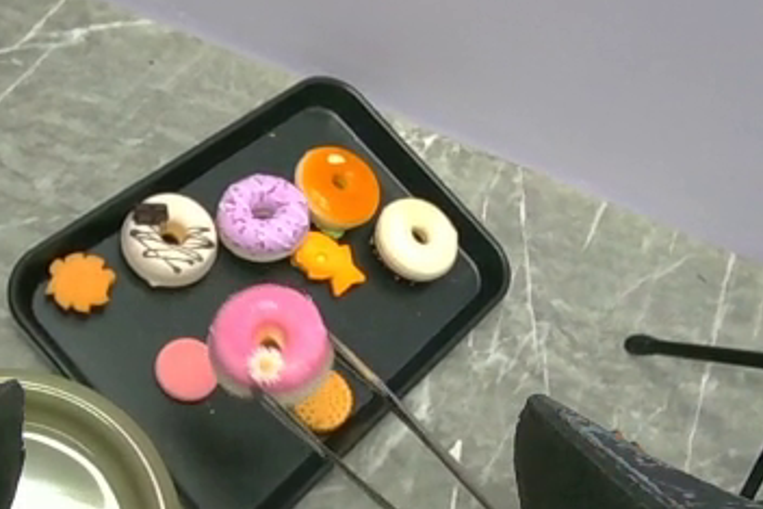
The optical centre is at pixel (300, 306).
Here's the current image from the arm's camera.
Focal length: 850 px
so where's the pink disc relative to the camera? x, y, z please, in inches, axes x right, y down, z forward.
(-3.1, 1.7, 23.0)
How many inches is the flower biscuit from the camera along each axis? The axes are x right, y down, z forward; give signed x, y, z.
(-5.9, -0.6, 22.5)
